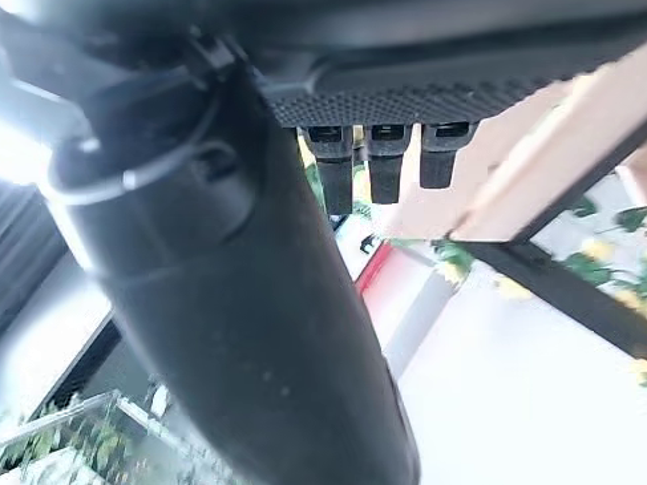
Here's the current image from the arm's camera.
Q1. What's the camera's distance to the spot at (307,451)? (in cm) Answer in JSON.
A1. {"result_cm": 8.2}

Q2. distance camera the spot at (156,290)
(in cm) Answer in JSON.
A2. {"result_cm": 6.2}

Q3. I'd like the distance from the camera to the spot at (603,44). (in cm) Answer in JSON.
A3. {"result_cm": 5.0}

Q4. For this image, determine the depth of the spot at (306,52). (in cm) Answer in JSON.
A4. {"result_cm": 5.3}

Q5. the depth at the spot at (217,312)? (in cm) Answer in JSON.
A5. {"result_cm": 6.8}

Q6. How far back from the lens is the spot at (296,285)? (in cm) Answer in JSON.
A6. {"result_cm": 7.2}

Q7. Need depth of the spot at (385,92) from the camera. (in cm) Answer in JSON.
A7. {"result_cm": 6.4}

